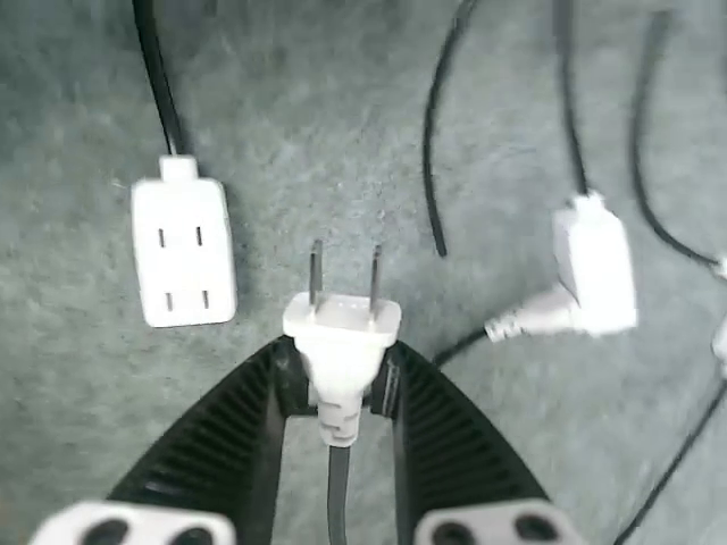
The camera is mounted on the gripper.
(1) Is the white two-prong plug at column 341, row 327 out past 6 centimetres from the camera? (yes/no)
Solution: Yes.
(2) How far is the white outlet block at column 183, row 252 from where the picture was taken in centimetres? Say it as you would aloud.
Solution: Seventeen centimetres.
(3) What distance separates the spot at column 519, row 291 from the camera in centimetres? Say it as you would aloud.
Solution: Twenty-three centimetres.
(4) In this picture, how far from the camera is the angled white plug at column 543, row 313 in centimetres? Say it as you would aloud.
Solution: Twenty-two centimetres.
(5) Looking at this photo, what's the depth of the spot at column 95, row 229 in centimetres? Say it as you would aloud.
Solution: Eighteen centimetres.
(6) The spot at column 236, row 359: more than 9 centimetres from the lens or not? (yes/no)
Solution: Yes.
